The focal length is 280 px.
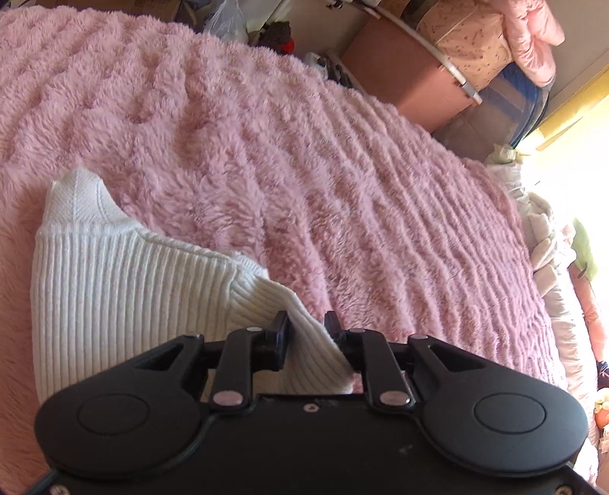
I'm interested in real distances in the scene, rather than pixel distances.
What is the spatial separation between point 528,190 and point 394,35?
3.049ft

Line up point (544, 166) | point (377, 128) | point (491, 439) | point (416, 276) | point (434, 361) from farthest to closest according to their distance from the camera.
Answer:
point (544, 166) > point (377, 128) > point (416, 276) > point (434, 361) > point (491, 439)

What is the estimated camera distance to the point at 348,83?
101.4 centimetres

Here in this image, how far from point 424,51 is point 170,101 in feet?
3.300

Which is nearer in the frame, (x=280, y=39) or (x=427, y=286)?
(x=427, y=286)

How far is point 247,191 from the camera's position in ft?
0.820

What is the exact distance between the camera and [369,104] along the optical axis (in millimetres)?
645

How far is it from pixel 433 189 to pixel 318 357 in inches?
22.52

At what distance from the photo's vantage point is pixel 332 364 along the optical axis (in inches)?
3.95

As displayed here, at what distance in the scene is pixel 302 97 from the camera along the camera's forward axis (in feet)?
1.458

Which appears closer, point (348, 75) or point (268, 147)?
point (268, 147)

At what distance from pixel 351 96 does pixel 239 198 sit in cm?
51.7

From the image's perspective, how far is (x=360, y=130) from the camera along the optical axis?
1.686 ft

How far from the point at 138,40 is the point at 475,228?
805mm

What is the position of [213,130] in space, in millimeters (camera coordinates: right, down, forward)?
(-100, -117, 255)

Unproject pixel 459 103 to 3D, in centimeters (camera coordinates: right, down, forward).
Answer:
(64.4, -64.4, 103.3)

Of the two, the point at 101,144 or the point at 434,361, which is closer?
the point at 434,361

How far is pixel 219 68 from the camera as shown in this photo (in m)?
0.357

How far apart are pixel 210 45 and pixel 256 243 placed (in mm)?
415

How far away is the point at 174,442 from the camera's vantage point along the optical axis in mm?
43

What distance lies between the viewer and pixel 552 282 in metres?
0.844

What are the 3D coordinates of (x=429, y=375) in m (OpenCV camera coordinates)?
(0.032, 0.036, 0.070)

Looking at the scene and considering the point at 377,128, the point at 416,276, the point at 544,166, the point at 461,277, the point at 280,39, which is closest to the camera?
the point at 416,276
